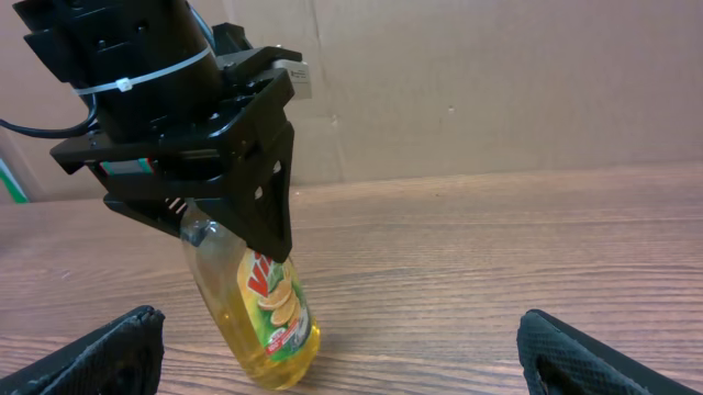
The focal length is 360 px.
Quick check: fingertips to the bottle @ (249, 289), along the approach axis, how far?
8.9 centimeters
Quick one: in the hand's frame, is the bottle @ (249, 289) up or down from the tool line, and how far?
6.0 centimeters down
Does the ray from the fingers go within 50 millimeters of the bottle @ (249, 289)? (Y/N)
N
